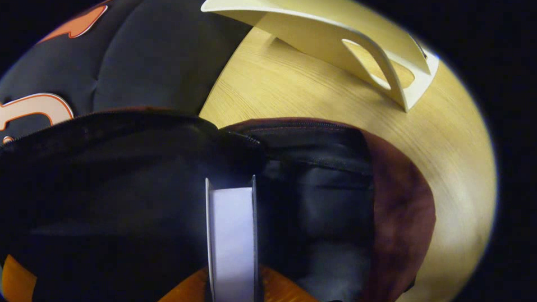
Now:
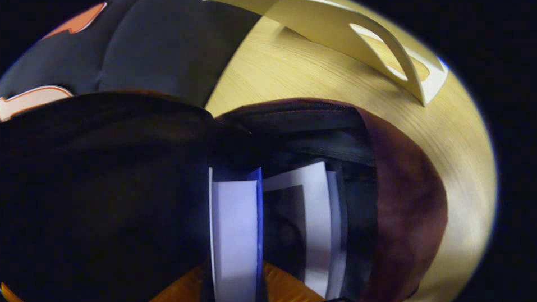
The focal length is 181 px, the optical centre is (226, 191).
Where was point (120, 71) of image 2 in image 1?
[115, 80]
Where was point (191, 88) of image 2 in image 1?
[184, 98]
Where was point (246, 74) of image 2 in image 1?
[237, 86]
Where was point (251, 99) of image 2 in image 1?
[243, 110]
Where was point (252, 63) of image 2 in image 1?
[244, 74]
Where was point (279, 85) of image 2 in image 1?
[270, 96]
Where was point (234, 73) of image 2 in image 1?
[225, 84]
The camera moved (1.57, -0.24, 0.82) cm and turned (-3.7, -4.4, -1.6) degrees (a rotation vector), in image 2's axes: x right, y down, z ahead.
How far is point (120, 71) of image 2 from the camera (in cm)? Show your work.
Same point in image 1: (115, 80)
Lens distortion: too large to triangulate
Estimated depth ≈ 26.2 cm
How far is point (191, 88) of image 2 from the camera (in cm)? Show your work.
Same point in image 1: (184, 98)
Lens distortion: too large to triangulate
Estimated depth ≈ 42.3 cm
